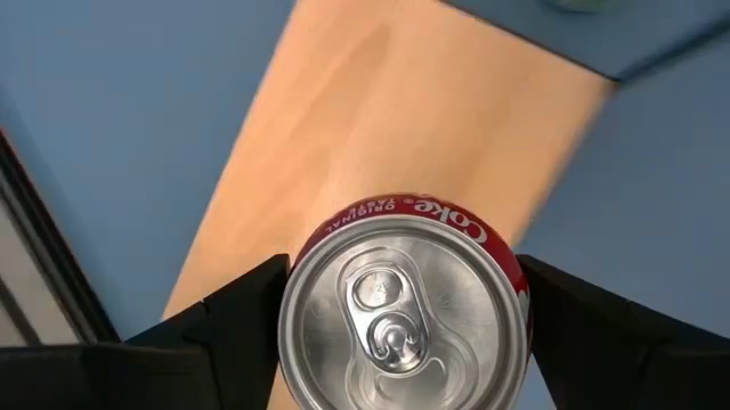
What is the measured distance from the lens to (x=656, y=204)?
0.812 feet

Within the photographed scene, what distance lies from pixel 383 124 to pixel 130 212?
0.814 ft

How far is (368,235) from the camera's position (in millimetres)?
90

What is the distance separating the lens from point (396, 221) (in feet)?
0.29

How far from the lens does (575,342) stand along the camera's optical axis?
7.5cm

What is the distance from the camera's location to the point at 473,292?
8.7cm

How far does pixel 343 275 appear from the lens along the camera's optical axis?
0.09 meters

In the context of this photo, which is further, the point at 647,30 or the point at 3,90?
the point at 3,90

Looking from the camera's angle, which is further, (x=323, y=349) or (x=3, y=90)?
(x=3, y=90)

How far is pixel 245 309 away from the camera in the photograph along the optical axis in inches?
2.91

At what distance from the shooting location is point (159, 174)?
32.6 centimetres

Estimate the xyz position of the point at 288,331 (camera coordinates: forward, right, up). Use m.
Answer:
(0.089, -0.020, -0.030)

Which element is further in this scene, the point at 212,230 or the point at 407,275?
the point at 212,230

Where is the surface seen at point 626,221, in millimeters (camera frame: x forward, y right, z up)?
(252, 178, -9)

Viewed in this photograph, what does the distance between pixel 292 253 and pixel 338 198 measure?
54 mm

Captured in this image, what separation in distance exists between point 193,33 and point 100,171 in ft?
0.49

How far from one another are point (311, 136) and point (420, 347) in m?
0.20

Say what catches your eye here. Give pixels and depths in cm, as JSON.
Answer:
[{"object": "red Coke can", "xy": [406, 313], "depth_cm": 8.9}]
